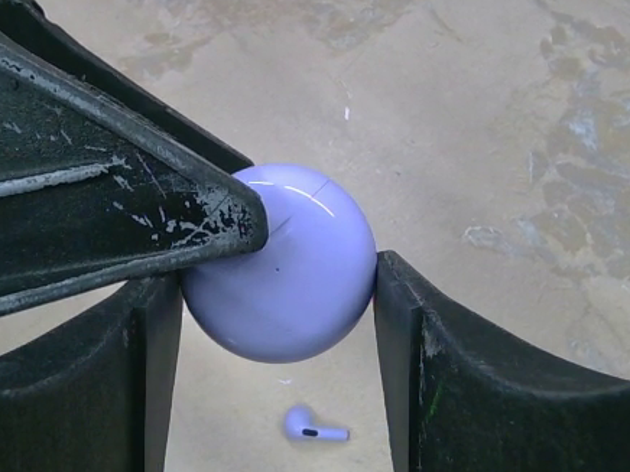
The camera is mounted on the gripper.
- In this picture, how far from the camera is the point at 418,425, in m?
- approximately 0.104 metres
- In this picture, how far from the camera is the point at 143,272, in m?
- approximately 0.118 metres
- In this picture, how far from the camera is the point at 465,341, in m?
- approximately 0.089 metres
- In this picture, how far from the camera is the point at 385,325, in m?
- approximately 0.134 metres
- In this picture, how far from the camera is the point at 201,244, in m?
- approximately 0.121 metres
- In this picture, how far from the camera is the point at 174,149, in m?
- approximately 0.116 metres
